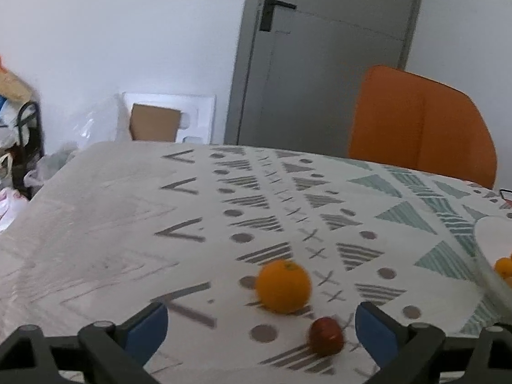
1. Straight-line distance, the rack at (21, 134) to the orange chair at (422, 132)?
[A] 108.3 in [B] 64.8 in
B
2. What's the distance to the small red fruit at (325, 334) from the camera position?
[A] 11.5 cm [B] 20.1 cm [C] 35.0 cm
B
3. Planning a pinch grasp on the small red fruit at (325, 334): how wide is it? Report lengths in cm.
2.3 cm
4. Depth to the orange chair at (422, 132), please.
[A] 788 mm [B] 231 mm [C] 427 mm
A
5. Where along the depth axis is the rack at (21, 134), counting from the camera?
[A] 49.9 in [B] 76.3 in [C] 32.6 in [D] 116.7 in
A
